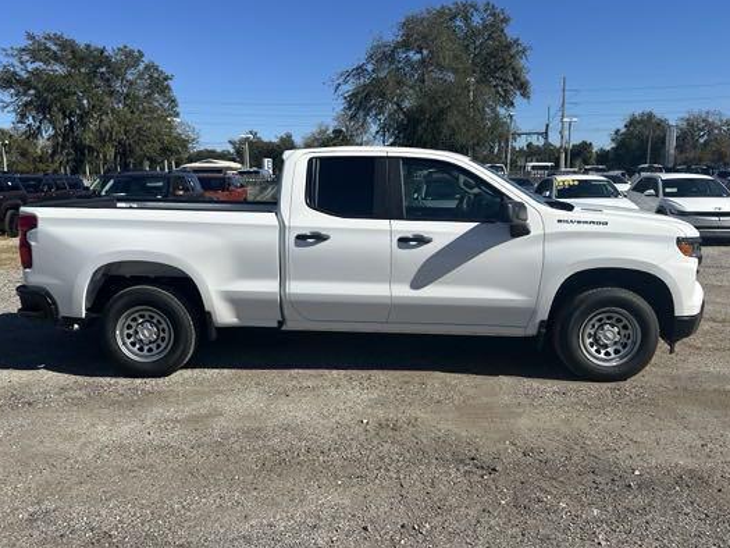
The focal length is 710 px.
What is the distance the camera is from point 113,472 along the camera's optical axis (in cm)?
425

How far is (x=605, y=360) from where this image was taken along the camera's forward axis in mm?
5858

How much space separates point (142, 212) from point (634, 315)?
13.4 ft

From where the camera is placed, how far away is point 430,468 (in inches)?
169

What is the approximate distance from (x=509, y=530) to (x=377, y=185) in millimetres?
3076

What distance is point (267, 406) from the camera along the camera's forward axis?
210 inches

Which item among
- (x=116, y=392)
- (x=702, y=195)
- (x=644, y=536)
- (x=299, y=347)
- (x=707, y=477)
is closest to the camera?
(x=644, y=536)

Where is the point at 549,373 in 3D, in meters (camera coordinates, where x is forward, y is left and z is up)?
(6.12, -1.60, -0.86)

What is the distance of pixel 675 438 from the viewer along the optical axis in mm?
4754

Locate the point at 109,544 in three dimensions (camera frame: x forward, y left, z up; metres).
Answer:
(3.45, 1.25, -1.32)

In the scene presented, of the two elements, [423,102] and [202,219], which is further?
[423,102]

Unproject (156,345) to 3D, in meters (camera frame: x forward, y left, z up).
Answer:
(5.98, 1.76, -0.60)

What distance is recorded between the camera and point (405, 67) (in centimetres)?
4499

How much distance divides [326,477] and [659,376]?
3383mm

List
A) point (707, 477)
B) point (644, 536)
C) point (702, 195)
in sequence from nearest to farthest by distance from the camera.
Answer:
point (644, 536)
point (707, 477)
point (702, 195)

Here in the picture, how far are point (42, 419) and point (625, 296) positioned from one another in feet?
14.9

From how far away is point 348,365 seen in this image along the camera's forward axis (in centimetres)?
635

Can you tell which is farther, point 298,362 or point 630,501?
point 298,362

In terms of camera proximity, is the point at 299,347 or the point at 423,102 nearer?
the point at 299,347

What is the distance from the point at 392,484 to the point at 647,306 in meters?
2.83

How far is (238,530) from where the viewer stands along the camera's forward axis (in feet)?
11.8

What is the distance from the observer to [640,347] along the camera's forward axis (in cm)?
577

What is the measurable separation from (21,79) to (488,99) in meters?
30.4
